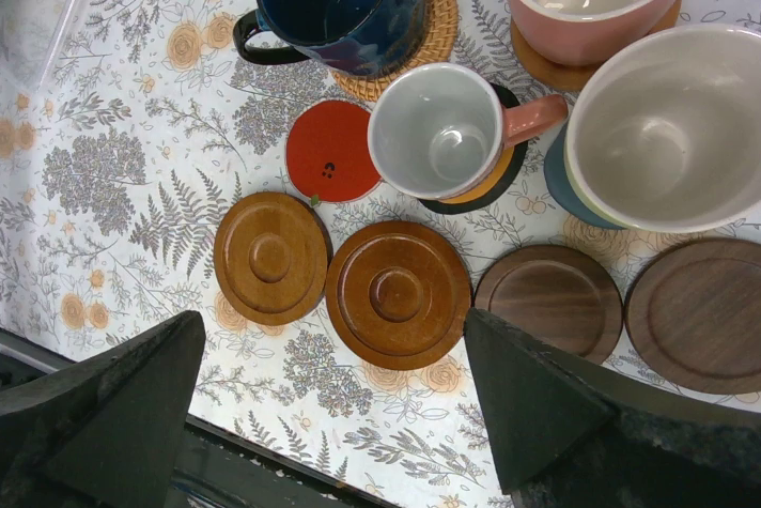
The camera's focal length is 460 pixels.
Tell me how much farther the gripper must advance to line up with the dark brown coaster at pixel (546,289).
About 9.6 cm along the axis.
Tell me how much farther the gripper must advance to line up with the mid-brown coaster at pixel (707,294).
About 7.2 cm along the axis.
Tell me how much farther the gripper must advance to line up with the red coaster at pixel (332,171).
About 20.0 cm along the axis.
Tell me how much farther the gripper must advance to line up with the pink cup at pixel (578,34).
About 12.6 cm along the axis.
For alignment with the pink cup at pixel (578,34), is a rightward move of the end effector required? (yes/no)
yes
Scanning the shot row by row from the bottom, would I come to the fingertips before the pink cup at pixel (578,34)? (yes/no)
Yes.
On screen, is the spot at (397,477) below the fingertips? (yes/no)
Yes.
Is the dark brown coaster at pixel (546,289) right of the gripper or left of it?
The answer is right.
